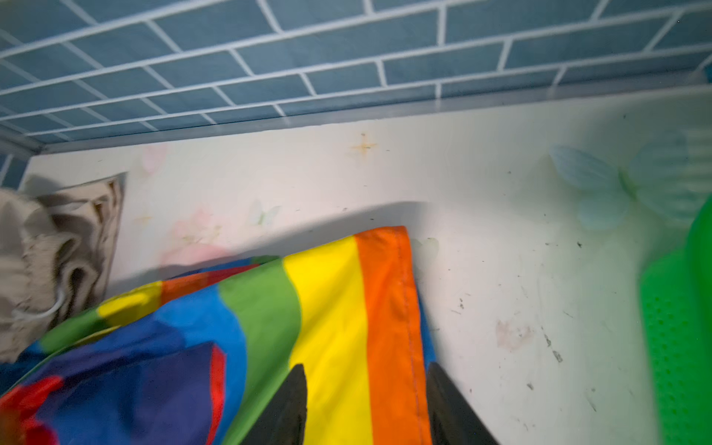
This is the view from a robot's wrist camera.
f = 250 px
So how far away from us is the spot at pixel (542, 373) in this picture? 0.208 m
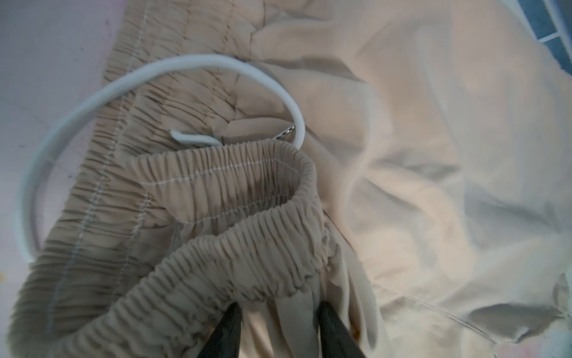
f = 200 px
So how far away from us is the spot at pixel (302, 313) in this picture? 0.083 m
